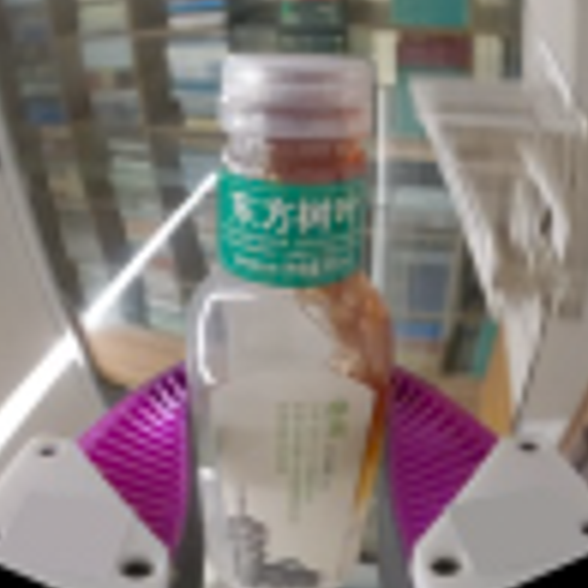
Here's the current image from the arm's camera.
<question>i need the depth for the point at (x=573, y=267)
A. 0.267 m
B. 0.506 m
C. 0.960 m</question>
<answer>B.</answer>
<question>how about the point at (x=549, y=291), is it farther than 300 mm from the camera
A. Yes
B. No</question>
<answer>A.</answer>
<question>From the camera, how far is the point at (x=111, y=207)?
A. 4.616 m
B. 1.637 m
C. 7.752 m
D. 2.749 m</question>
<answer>D.</answer>
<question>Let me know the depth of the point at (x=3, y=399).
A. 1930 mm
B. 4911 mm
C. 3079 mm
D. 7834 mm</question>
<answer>C.</answer>
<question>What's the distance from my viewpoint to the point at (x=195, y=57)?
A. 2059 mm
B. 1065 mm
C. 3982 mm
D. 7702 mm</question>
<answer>A.</answer>
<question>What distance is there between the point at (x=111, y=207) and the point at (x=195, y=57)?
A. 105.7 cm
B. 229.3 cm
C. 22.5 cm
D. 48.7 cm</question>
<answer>A.</answer>
